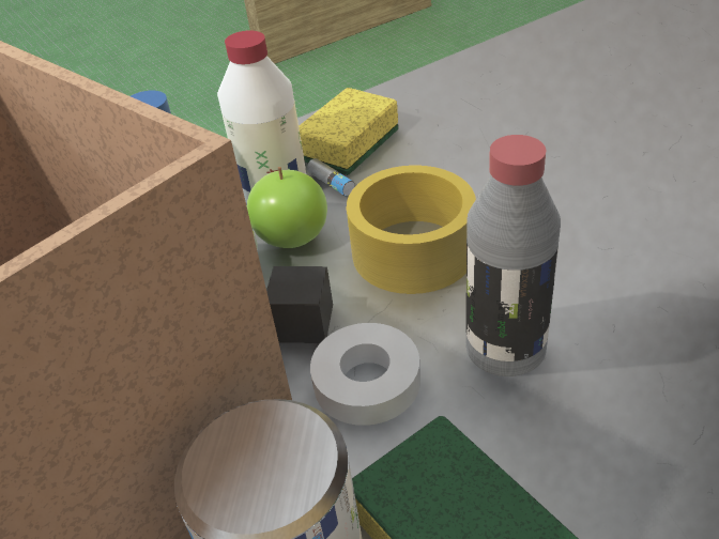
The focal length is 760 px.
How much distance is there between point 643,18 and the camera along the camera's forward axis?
33.86 inches

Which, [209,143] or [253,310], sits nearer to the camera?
[209,143]

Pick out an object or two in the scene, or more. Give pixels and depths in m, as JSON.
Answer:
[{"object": "bottle", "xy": [258, 111], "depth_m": 0.583}, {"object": "block", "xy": [301, 303], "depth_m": 0.499}, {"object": "battery", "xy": [331, 176], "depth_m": 0.649}]

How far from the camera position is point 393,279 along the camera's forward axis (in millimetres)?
546

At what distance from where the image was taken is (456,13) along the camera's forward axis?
2.362m

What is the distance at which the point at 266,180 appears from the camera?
0.578 m

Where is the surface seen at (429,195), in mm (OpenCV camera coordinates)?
(55, -59, 593)

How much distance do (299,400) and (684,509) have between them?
0.237 metres

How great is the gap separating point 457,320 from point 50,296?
1.020 feet

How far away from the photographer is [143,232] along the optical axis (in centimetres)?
29.4

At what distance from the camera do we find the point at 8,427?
0.280 metres

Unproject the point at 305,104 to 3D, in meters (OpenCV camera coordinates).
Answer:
(-0.142, -0.436, 2.006)

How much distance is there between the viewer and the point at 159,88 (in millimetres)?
2137

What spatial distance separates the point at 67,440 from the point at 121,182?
0.137 metres

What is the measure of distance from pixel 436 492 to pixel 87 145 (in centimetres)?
25.0

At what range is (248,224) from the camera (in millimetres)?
338

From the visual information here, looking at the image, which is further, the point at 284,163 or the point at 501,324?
the point at 284,163
